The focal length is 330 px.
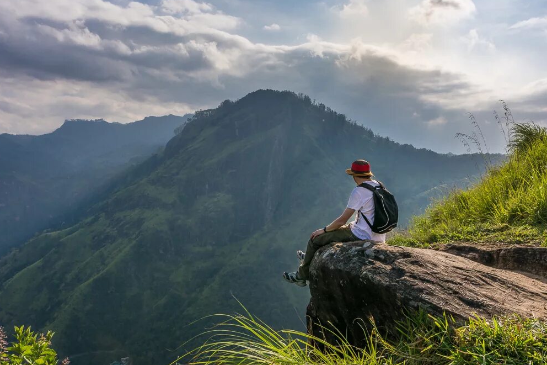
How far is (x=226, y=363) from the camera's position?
160 inches

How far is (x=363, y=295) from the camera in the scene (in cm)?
524

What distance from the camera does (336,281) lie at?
19.3 feet

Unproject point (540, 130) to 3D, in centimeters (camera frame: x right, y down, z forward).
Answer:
(893, -174, 1129)

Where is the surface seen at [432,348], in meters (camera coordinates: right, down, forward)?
(1.74, 1.82, 3.71)

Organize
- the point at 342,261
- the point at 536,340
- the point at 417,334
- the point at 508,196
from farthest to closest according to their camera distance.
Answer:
the point at 508,196 > the point at 342,261 > the point at 417,334 > the point at 536,340

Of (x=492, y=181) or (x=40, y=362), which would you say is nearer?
(x=40, y=362)

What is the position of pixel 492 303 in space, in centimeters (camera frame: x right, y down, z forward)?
(279, 155, 432)

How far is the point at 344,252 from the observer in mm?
6093

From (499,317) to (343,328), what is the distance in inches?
97.2

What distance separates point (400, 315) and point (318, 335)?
7.91 feet

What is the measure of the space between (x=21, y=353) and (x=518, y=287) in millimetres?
6656

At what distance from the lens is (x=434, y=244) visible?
9113mm

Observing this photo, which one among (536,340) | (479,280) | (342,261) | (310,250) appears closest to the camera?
(536,340)

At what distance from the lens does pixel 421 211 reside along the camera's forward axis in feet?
41.5

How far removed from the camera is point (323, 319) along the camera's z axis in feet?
20.5

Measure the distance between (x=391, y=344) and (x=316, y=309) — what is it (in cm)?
221

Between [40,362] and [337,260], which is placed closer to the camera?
[40,362]

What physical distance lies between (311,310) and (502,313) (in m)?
3.57

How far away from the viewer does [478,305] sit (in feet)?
14.0

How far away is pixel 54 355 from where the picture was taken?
13.3 feet

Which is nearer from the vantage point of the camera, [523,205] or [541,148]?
[523,205]

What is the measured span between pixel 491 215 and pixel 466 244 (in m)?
1.78
